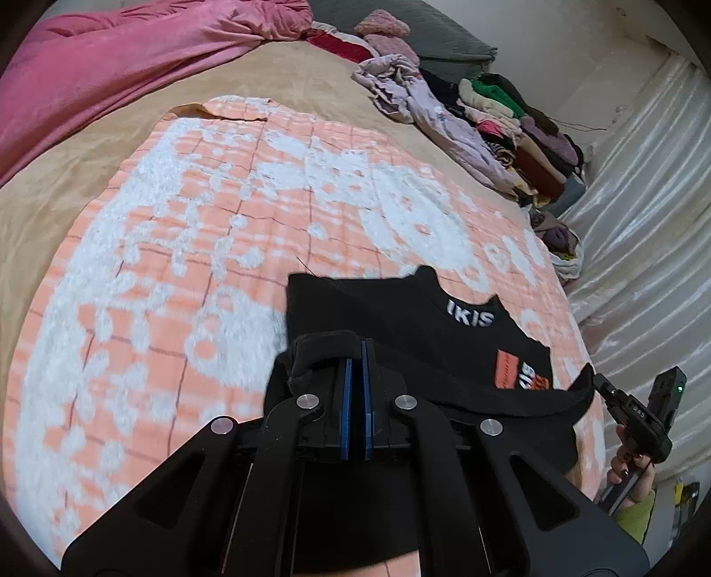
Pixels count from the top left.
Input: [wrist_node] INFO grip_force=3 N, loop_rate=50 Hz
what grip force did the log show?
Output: The log showed a grip force of 3 N.
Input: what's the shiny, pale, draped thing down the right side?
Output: a curtain
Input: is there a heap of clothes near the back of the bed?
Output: Yes, clothes are piled up there.
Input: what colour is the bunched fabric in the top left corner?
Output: pink
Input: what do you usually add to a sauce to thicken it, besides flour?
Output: cornstarch
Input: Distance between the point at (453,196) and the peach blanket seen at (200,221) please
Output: 18.7 inches
